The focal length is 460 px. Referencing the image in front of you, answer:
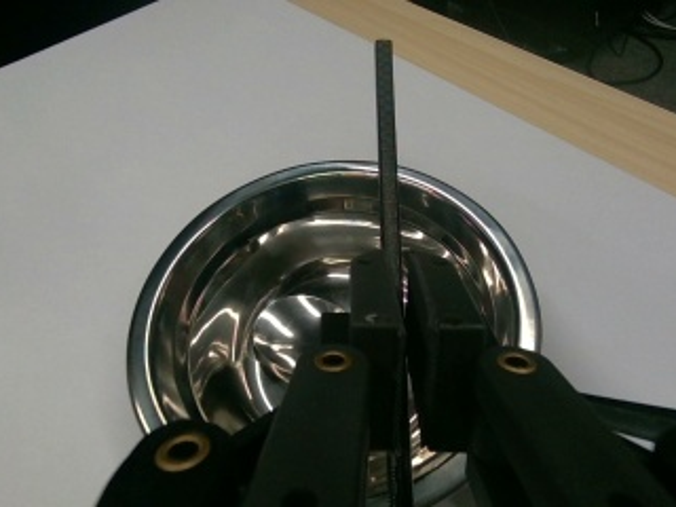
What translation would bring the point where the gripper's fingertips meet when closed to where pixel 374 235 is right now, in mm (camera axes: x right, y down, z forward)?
(4, -14, 89)

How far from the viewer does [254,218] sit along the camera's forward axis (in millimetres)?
194

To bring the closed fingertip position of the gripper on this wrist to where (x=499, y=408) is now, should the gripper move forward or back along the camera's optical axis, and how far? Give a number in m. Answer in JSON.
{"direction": "back", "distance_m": 0.051}

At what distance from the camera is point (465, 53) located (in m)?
0.364

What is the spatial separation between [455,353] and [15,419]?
0.681 feet

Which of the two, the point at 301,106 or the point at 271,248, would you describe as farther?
the point at 301,106

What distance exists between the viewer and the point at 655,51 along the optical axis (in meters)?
1.440

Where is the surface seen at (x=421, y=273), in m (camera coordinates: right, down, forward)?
(0.017, 0.004, 0.091)

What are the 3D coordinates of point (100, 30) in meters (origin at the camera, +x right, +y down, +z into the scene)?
(-0.202, -0.190, 0.394)

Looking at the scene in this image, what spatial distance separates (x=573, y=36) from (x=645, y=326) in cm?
166.8

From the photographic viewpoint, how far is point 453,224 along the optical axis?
18.0 cm

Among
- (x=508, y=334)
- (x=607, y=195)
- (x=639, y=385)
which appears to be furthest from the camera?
(x=607, y=195)

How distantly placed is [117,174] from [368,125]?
15.8 cm

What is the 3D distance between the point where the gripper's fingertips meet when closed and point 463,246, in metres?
0.075

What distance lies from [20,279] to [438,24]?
1.192ft

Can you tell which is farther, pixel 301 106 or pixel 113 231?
pixel 301 106

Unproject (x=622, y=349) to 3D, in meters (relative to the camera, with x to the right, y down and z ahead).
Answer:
(0.120, 0.041, 0.190)

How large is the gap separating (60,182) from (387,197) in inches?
9.95

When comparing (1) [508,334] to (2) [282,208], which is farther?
(2) [282,208]

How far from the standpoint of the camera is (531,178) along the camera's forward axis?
25.1 cm

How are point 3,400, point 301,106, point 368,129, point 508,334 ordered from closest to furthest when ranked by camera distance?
point 508,334
point 3,400
point 368,129
point 301,106

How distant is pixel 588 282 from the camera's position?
210 mm

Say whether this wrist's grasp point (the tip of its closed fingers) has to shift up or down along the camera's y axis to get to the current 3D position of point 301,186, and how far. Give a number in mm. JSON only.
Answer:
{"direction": "up", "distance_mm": 35}

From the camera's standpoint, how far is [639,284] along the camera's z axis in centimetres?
20.7

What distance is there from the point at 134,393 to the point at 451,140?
8.54 inches

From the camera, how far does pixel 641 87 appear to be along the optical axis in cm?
134.4

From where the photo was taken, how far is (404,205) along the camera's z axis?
19.2 cm
